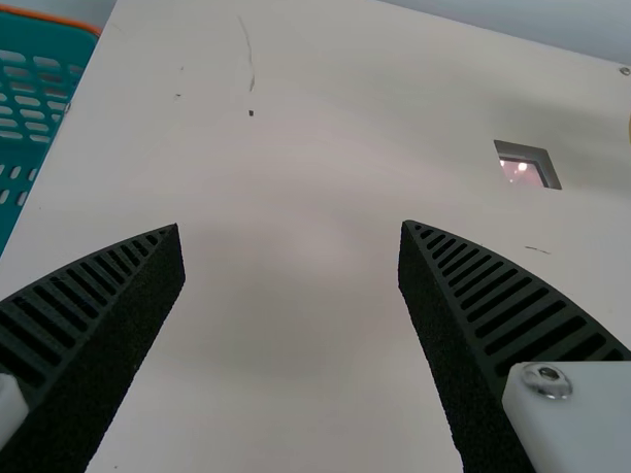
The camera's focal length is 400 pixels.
which nearer pixel (x=266, y=382) vs pixel (x=107, y=290): Pixel (x=107, y=290).
camera-to-pixel (x=476, y=75) distance: 44.2cm.
camera depth of pixel (x=23, y=116): 46.2cm.
pixel (x=242, y=440) depth estimate: 21.6cm.
excess range of pixel (x=190, y=15) relative to pixel (x=378, y=275): 8.3cm.
